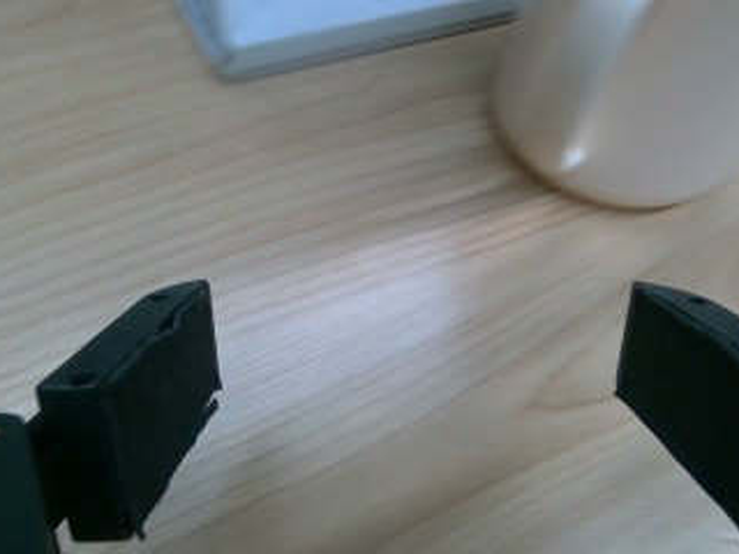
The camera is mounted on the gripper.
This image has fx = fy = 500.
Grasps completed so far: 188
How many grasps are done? So far, 188 grasps have been completed.
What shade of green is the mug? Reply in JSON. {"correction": "The mug is not green; it is cream or beige."}
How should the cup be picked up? Grip it gently around its sides and keep it upright in case there is liquid inside.
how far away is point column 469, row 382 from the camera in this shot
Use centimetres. 13.0 cm
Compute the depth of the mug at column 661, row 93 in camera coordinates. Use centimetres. 12.7 cm
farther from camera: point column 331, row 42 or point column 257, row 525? Point column 331, row 42
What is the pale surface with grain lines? It is a wooden or wood-look tabletop.
